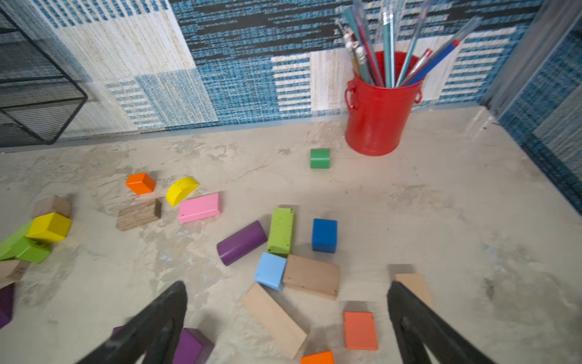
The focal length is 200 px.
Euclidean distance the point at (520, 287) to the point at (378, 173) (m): 0.190
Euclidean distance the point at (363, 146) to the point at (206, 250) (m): 0.285
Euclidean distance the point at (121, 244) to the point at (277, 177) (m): 0.254
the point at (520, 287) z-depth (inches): 8.7
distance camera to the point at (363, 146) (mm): 338
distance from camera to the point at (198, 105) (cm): 43.9
